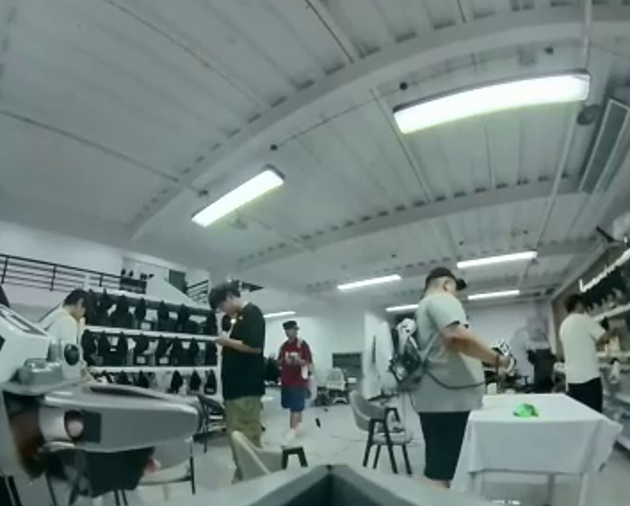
distance camera point (109, 344)
Measure in metres.
around 2.45 metres

Tell me the distance from the camera to point (515, 138). Measure in metres.
around 2.07 metres

How far does point (303, 187) lie from the point of view of this shot, in metres?
around 3.03 metres

which of point (534, 152) and point (145, 179) does the camera see from farther away
point (145, 179)

Which is at a greater distance from the camera, point (102, 353) or point (184, 211)?
point (184, 211)

